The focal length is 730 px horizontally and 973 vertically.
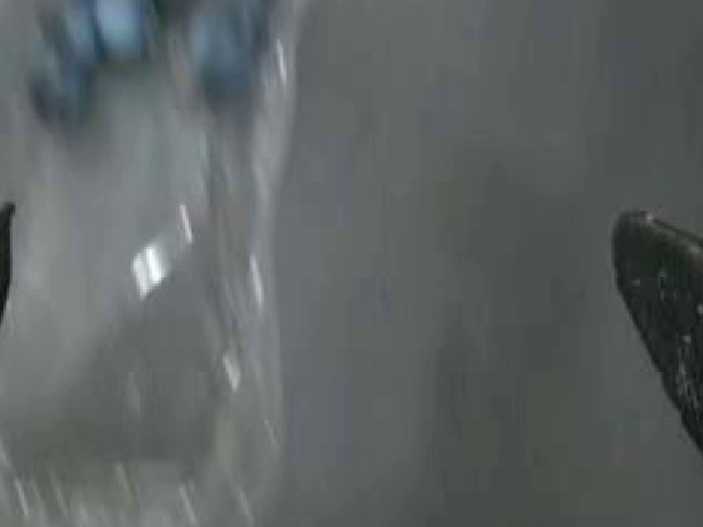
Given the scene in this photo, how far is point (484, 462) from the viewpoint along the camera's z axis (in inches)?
7.67

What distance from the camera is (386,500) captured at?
7.44 inches

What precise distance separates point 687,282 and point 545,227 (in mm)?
119

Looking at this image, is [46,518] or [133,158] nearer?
[46,518]

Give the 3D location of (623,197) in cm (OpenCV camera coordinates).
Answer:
(8.2, -1.6, 23.3)

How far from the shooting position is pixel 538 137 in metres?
0.242

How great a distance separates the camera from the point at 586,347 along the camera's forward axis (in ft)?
0.692

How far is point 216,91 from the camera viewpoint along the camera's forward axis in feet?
0.797

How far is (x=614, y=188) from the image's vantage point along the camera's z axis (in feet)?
0.769

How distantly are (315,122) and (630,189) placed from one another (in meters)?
0.099

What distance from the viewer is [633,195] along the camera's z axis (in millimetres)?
233

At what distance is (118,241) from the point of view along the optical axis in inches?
8.54

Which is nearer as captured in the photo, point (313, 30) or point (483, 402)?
point (483, 402)

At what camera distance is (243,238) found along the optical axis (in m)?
0.220

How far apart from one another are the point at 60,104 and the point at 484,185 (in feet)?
0.468

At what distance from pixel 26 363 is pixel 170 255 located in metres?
0.048

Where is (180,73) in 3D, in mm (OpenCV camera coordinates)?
(-60, -50, 245)

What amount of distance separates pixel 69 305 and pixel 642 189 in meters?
0.176

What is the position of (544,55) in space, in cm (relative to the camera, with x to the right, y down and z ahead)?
(6.5, -5.4, 25.8)
